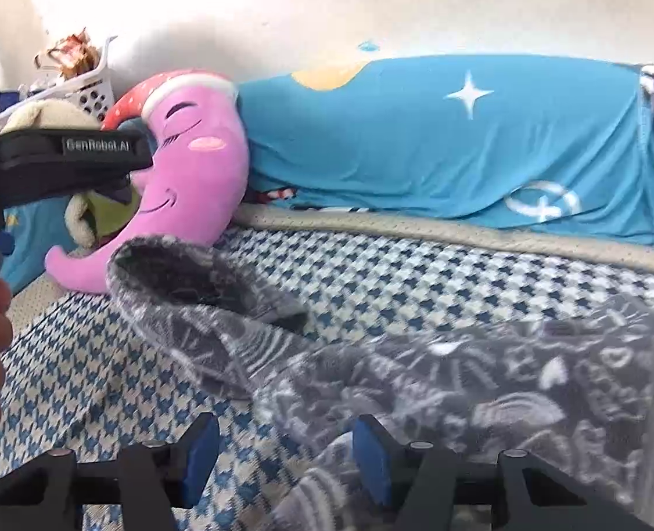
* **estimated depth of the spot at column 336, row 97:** 0.486 m
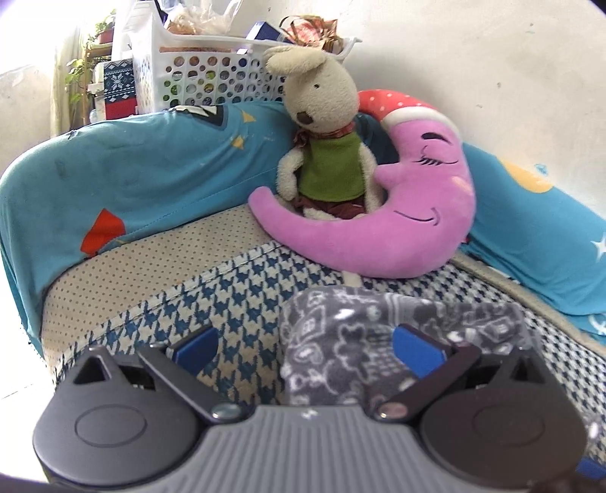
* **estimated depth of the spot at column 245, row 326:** 0.252 m
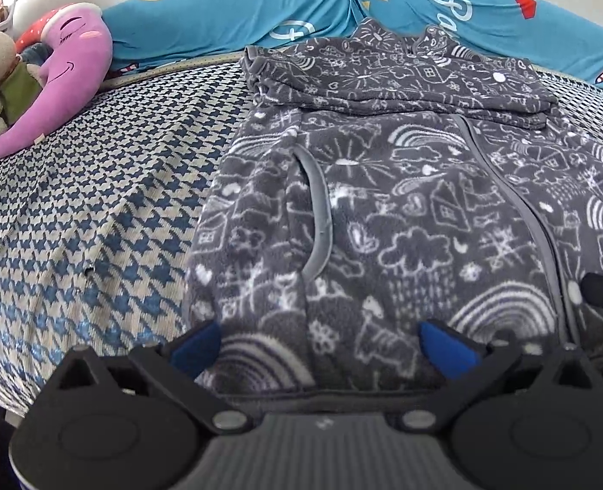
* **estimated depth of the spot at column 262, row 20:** 0.457 m
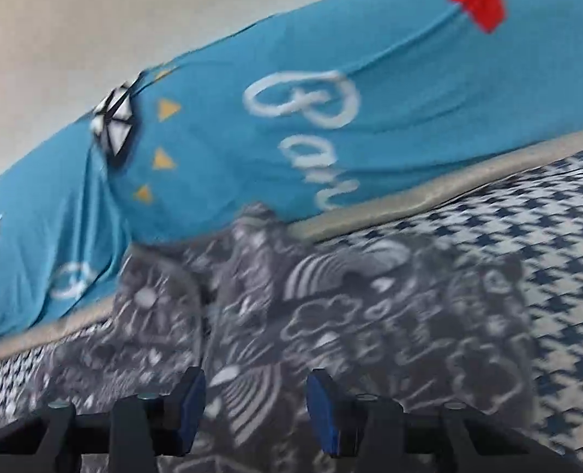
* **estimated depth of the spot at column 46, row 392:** 0.267 m
